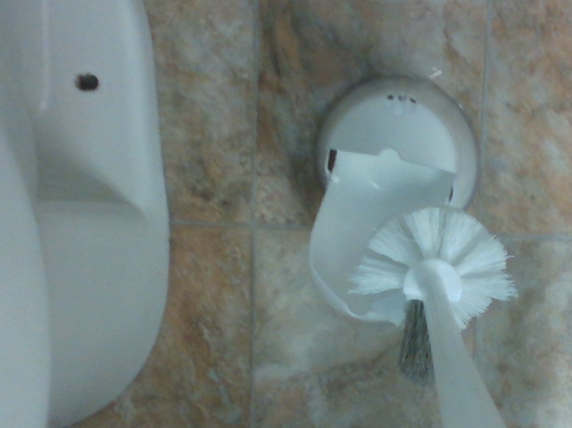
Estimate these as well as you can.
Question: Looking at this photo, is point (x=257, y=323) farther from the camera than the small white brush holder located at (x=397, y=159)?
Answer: yes

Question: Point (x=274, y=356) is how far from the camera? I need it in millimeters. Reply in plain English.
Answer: In camera coordinates, point (x=274, y=356) has a depth of 723 mm.

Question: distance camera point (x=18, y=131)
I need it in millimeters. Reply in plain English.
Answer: Relative to the camera, point (x=18, y=131) sits at a depth of 527 mm.

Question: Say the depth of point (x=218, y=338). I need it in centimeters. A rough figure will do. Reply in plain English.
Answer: Point (x=218, y=338) appears at a camera distance of 73 cm.

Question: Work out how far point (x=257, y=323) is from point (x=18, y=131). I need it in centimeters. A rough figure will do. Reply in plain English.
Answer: Point (x=18, y=131) lies at a distance from point (x=257, y=323) of about 28 cm.

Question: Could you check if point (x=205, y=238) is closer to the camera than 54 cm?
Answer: no

